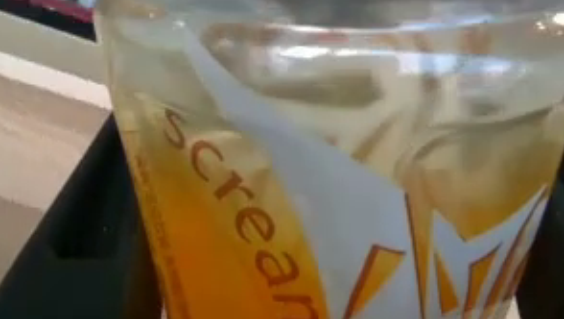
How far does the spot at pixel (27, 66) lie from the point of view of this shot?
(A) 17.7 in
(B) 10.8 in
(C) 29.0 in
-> (A)
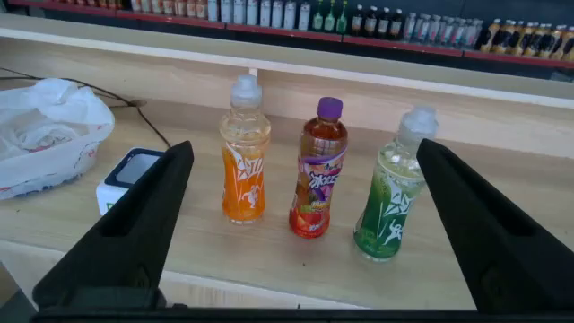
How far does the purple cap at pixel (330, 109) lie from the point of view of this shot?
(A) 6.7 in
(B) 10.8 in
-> (B)
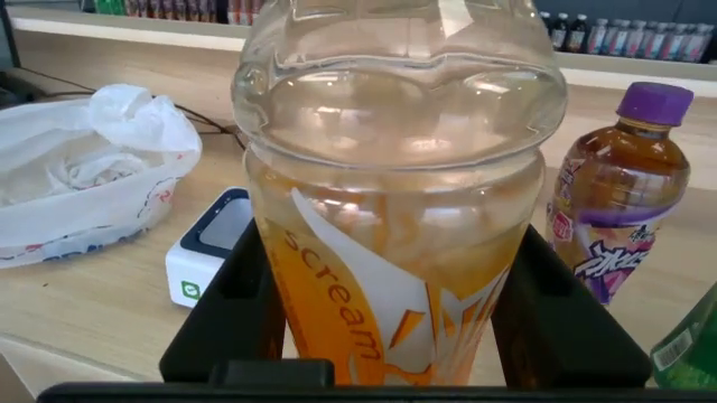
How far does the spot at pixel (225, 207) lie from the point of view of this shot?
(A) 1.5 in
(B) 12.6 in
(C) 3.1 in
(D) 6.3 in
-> (B)
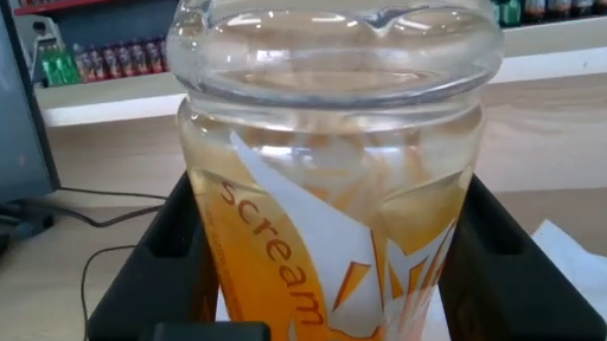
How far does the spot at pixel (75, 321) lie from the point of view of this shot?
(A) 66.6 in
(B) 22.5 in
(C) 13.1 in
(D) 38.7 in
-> (C)
